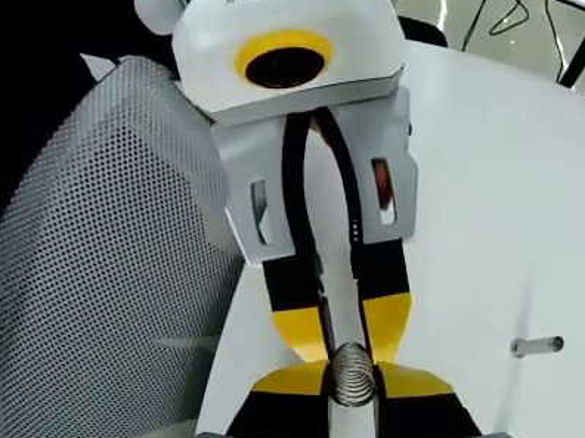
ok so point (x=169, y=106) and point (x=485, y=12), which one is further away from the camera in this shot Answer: point (x=485, y=12)
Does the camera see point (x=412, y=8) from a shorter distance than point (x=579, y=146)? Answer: no
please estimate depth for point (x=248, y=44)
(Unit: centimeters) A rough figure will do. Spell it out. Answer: seven centimetres
